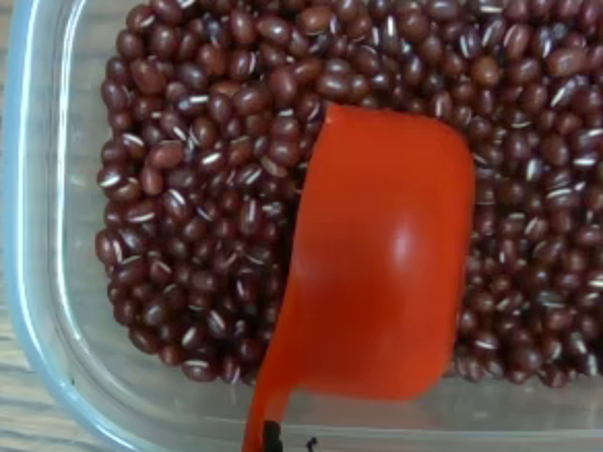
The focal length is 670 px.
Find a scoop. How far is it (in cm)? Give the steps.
Location: (370, 300)
Edges: (289, 281), (454, 320)
Apparent size = sqrt((454 - 289)^2 + (320 - 281)^2) = 170 px
Actual size ≈ 3.2 cm
Distance = focal length * actual size / apparent size = 670 * 3.2 / 170 = 12.6 cm
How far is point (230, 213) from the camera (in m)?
0.15
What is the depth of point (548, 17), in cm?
14.9
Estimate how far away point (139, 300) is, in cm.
15.8
